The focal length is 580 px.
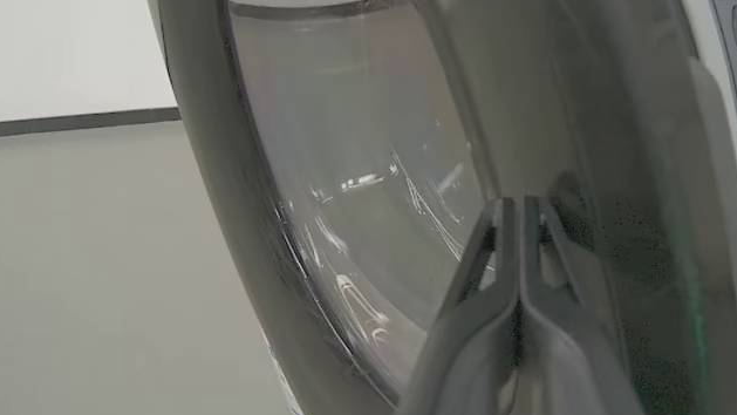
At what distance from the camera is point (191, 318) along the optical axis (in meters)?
1.094

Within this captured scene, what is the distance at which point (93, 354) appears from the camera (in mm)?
1014

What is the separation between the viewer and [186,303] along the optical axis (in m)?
1.130

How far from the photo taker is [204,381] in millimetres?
938

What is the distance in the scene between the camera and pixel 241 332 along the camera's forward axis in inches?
40.33

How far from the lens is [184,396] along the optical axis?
0.919m
